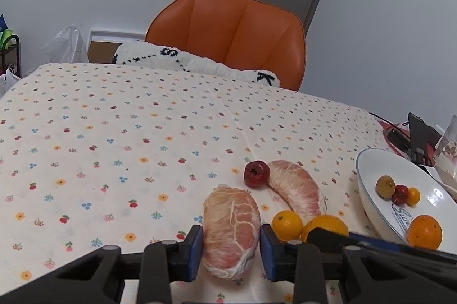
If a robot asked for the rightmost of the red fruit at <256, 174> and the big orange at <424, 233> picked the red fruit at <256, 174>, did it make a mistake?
yes
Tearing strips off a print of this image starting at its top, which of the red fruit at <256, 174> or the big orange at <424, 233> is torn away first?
the red fruit
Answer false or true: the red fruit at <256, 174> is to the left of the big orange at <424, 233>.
true
